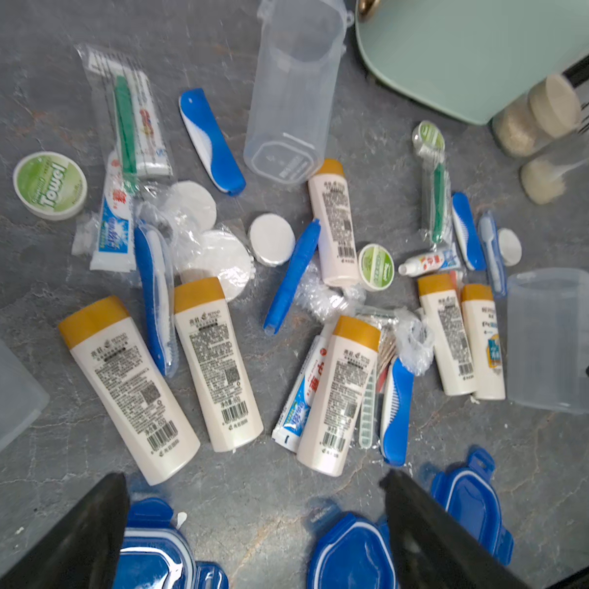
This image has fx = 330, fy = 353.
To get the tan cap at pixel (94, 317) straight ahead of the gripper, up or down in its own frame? down
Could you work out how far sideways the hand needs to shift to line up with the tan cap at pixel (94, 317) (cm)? left: 10.4 cm
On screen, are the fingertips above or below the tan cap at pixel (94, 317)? below
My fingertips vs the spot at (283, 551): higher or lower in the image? higher
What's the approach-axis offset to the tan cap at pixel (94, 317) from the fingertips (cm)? roughly 12.6 cm
